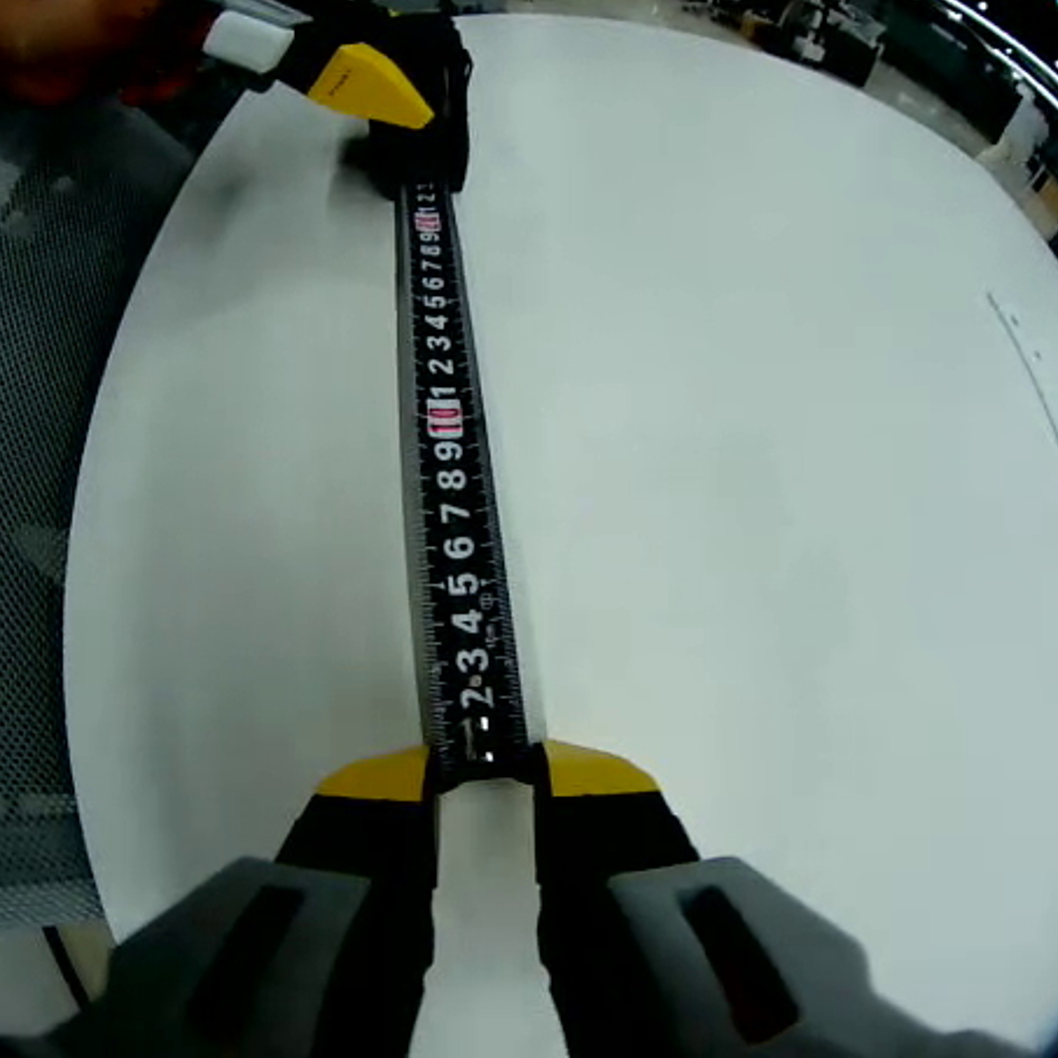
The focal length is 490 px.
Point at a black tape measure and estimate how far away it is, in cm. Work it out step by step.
Position in the image: (458, 568)
Opposite edges: (404, 490), (492, 478)
Size in pixels = √((492 − 404)² + (490 − 478)²) = 89 px
Real size ≈ 2.6 cm
Distance = focal length × real size / size in pixels = 490 × 2.6 / 89 = 14.3 cm
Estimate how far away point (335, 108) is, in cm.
13.3
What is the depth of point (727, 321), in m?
0.175
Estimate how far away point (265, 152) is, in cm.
22.5
